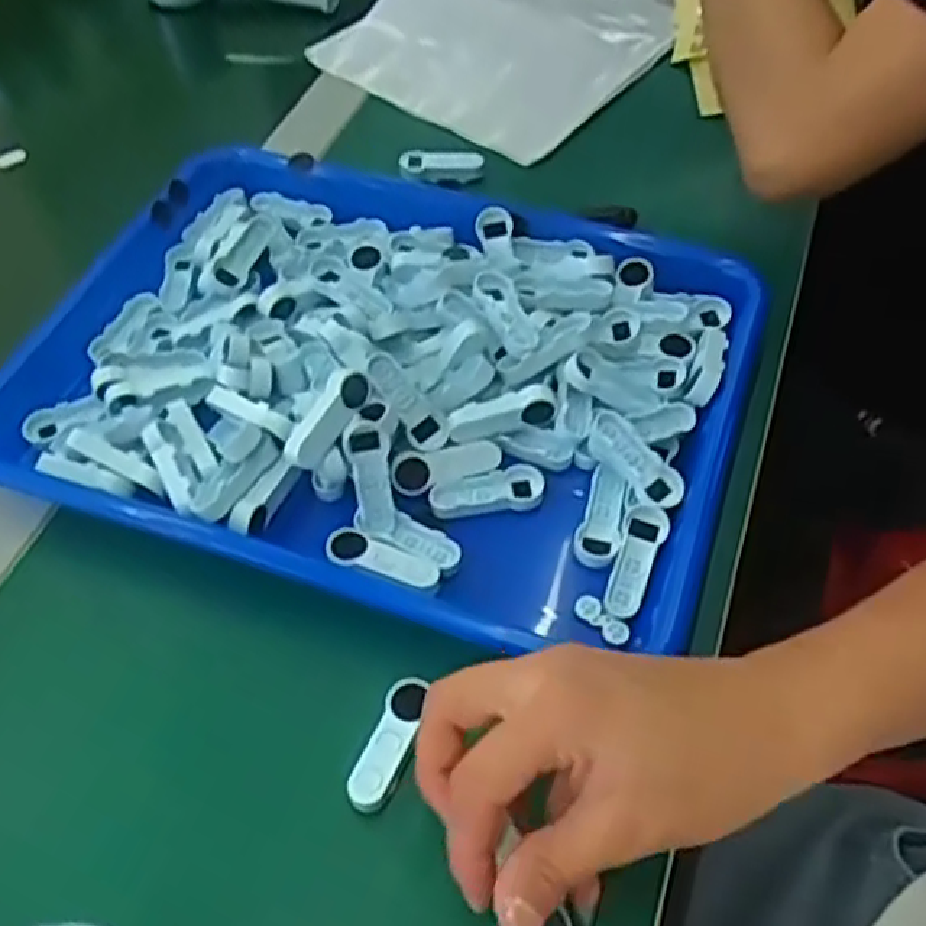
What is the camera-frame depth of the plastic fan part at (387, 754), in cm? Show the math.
Edges: (420, 678), (358, 811)
Real size parallel to the image plane ≈ 5.5 cm
Size in pixels = √((420 - 358)² + (811 - 678)²) = 147 px
Focal length ≈ 920 px
Depth = focal length · real size / size in pixels = 920 · 5.5 / 147 = 34.4 cm
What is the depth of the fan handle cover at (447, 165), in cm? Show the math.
Edges: (398, 165), (484, 168)
Real size parallel to the image plane ≈ 5.1 cm
Size in pixels = √((484 - 398)² + (168 - 165)²) = 86 px
Depth = focal length · real size / size in pixels = 920 · 5.1 / 86 = 54.6 cm
